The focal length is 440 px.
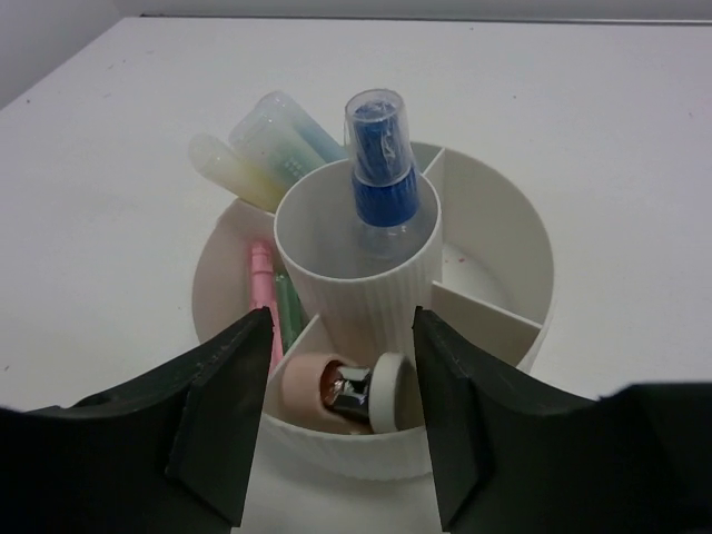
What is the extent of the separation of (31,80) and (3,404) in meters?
0.559

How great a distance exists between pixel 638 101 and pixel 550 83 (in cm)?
7.3

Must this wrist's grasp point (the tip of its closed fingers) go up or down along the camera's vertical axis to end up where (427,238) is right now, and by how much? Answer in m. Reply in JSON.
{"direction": "up", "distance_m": 0.029}

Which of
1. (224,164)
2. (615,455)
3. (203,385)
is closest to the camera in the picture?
(615,455)

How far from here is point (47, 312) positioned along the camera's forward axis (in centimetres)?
31.3

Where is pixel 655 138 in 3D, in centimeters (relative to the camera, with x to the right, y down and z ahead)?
(22.6, -9.9, 33.0)

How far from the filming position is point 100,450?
0.053 meters

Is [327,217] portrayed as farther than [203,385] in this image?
Yes

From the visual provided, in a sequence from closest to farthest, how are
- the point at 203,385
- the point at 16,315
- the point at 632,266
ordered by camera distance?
the point at 203,385, the point at 632,266, the point at 16,315

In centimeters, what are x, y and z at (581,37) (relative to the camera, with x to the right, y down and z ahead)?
(22.0, -22.9, 42.9)

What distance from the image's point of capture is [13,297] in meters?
0.326

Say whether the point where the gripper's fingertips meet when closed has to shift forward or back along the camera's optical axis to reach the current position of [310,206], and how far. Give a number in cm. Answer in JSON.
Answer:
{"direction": "forward", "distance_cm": 3.1}

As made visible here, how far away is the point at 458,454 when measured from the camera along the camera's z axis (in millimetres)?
85

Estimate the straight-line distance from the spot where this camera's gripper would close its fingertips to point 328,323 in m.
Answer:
0.019

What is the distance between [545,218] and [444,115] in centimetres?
14.3

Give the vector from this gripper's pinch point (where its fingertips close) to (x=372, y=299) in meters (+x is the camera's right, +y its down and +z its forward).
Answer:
(0.011, -0.007, 0.003)

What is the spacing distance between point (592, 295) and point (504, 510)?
0.226 metres

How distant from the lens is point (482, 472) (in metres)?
0.069

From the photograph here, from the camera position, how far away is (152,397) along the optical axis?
0.249ft

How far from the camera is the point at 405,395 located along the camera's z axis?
156 mm

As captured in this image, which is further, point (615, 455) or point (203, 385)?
point (203, 385)

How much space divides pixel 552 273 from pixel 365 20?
0.462 meters

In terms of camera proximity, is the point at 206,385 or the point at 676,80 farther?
the point at 676,80

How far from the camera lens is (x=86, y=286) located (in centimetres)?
32.3

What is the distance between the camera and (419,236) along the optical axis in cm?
16.0

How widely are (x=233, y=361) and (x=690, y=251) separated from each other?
286 millimetres

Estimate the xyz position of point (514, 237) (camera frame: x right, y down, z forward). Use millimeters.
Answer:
(72, -14, 203)
